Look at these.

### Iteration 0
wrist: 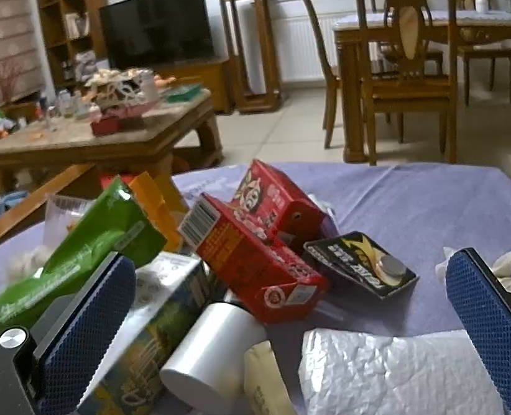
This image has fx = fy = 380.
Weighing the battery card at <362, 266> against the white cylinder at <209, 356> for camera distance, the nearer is the white cylinder.
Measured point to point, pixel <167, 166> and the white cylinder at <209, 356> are 1.63 metres apart.

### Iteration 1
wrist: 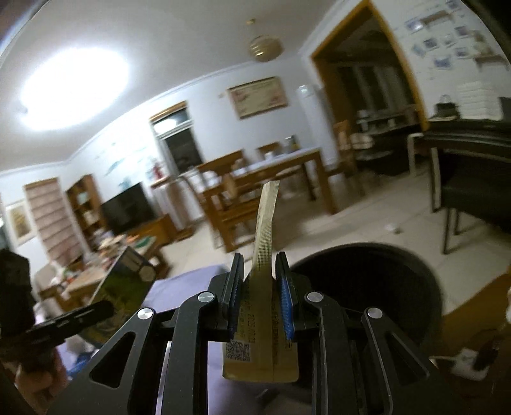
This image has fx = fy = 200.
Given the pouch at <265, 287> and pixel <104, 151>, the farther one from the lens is pixel <104, 151>.
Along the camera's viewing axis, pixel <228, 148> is 3.41 metres out.
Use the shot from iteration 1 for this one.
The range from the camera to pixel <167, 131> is 3.22 metres.
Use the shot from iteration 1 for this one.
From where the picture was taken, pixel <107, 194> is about 3.23 metres away.
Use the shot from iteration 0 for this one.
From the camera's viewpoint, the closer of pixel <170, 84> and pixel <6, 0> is pixel <170, 84>.
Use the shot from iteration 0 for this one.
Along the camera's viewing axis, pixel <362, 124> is 1.95 metres out.
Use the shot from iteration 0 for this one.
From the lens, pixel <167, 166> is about 1.73 metres away.
